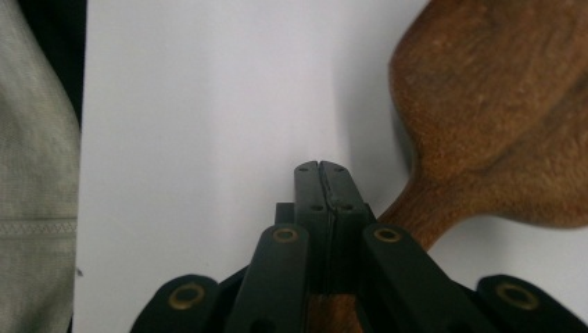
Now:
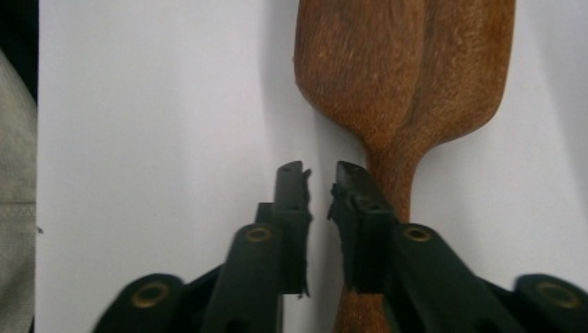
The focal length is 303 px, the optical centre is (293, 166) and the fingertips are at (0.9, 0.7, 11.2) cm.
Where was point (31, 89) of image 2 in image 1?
[70, 93]
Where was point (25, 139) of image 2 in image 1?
[61, 148]
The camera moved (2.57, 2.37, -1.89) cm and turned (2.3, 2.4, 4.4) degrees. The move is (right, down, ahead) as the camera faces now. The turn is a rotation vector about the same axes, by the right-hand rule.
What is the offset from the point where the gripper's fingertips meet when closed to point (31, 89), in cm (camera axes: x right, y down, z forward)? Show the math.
Match in image 1: (70, 93)
Lens distortion: small
With the camera's turn undone = (70, 93) rotated by (-2.3, -2.4, -4.4) degrees = (47, 122)
Disparity in y = 122 - 89 = 33 px
Pixels from centre = 122 - 166 = -44 px
Depth = (focal length × move down - pixels from centre × move ahead) / disparity = (303 × 2.37 - (-44) × (-1.89)) / 33 = (718.11 - 83.16) / 33 = 634.95 / 33 = 19.2 cm
Right of the camera ≈ -16.8 cm
Down from the camera ≈ -4.9 cm
Offset = (right, down, depth) - fingertips = (-16.8, -4.9, 19.2) - (0.9, 0.7, 11.2) = (-17.7, -5.6, 8.0) cm
Between the fingers? no
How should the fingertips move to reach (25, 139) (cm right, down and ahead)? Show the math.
Match in image 1: (61, 148)
Lens distortion: small
With the camera's turn undone = (61, 148) rotated by (-2.3, -2.4, -4.4) degrees = (40, 179)
Disparity in y = 179 - 139 = 40 px
Pixels from centre = 179 - 166 = 13 px
Depth = (focal length × move down - pixels from centre × move ahead) / disparity = (303 × 2.37 - 13 × (-1.89)) / 40 = (718.11 - (-24.57)) / 40 = 742.68 / 40 = 18.6 cm
Right of the camera ≈ -16.6 cm
Down from the camera ≈ -1.7 cm
Offset = (right, down, depth) - fingertips = (-16.6, -1.7, 18.6) - (0.9, 0.7, 11.2) = (-17.5, -2.4, 7.4) cm
Between the fingers? no
